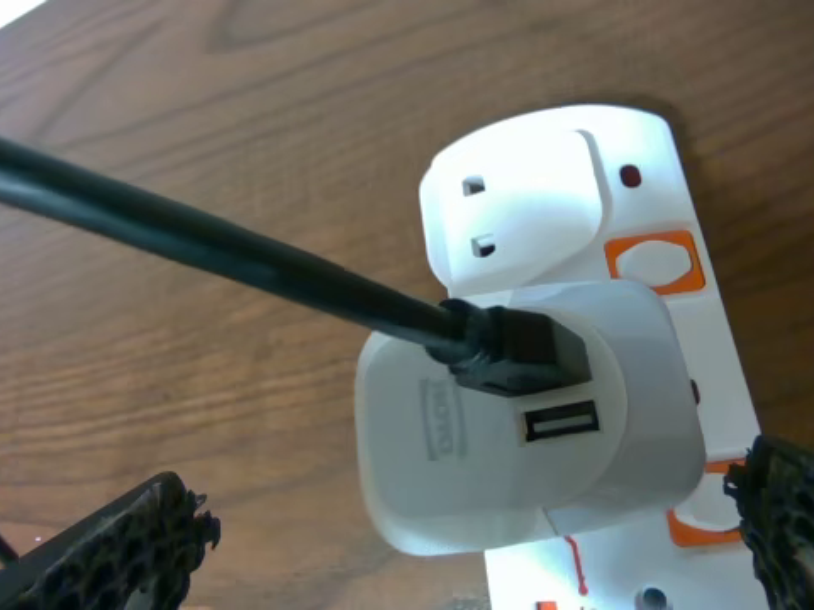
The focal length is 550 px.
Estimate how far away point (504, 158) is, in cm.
14.5
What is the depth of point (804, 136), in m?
0.14
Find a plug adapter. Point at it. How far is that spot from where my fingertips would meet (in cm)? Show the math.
Where the fingertips would meet: pixel (446, 504), depth ≈ 9.5 cm
Plug adapter: pixel (496, 471), depth ≈ 9.8 cm
Ahead = object depth - fingertip depth = 9.8 - 9.5 = 0.3 cm
Right of the fingertips ≈ 0.9 cm
Down from the fingertips ≈ -0.4 cm
Distance = √(ahead² + right² + down²) = √(0.3² + 0.9² + (-0.4)²) = 1.0 cm
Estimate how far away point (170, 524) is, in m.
0.08
